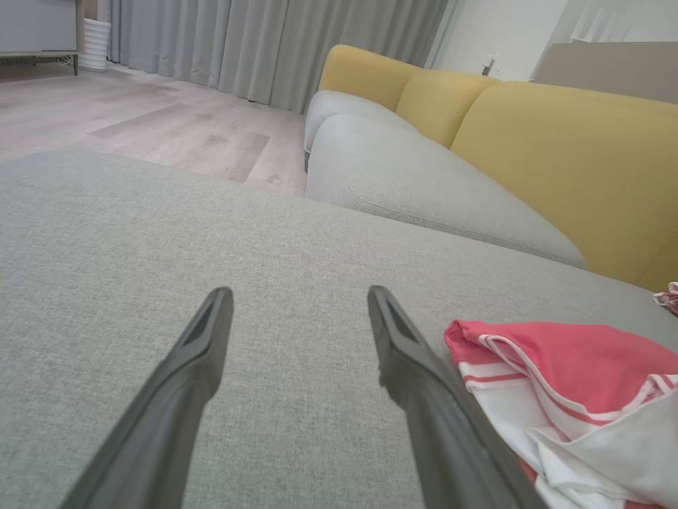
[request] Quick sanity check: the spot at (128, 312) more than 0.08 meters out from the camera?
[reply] yes
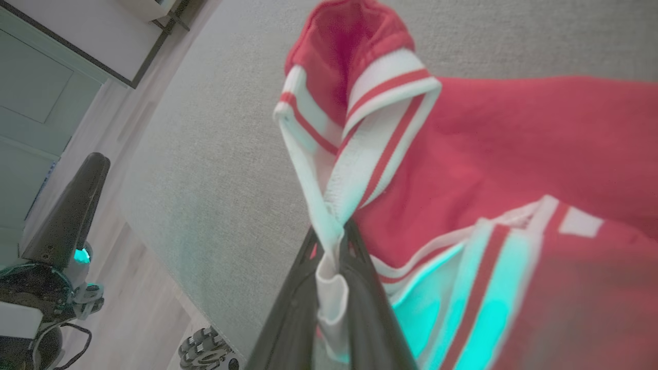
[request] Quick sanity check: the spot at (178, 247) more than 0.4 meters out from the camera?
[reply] no
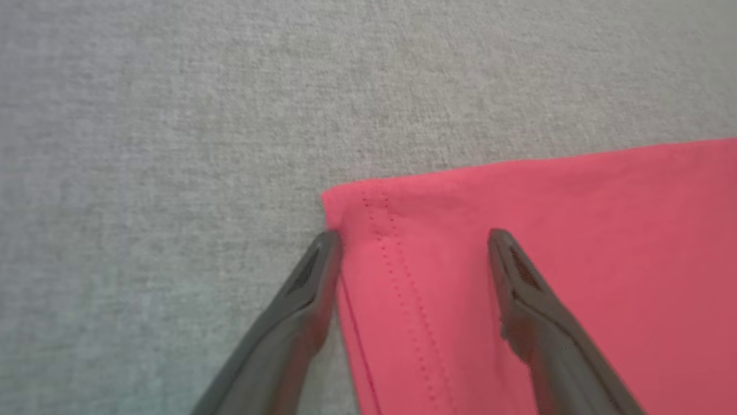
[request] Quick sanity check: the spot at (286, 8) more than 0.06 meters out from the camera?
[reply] yes
